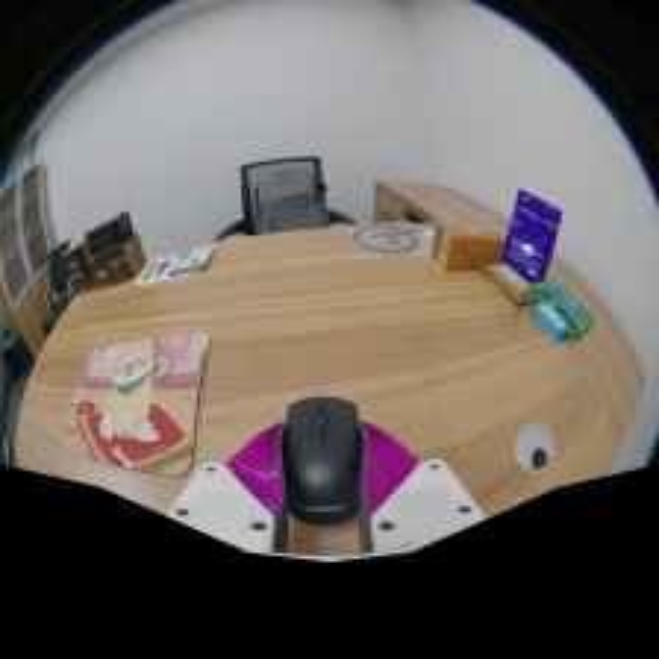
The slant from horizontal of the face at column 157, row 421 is 0 degrees.
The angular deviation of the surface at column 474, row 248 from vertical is 6 degrees.
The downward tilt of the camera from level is 43 degrees.
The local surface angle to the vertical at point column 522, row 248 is 11 degrees.
